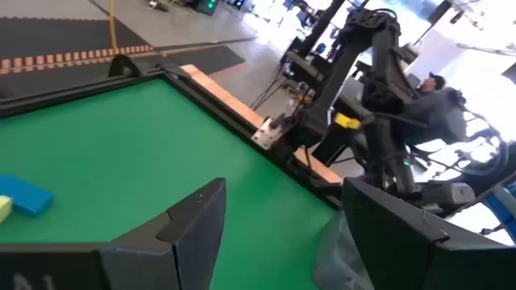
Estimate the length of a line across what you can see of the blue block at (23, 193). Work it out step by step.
True size ≈ 3.2 cm
Opposite edges: (17, 209), (28, 183)
Size in pixels = √((28 - 17)² + (209 - 183)²) = 28 px
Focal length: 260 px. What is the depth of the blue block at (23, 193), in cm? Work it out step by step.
Distance = focal length × true size / size in pixels = 260 × 3.2 / 28 = 29.7 cm
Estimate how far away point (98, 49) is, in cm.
208.9
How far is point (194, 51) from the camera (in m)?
3.108
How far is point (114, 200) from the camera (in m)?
0.369
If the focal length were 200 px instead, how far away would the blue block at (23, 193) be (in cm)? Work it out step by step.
Distance = focal length × true size / size in pixels = 200 × 3.2 / 28 = 22.9 cm
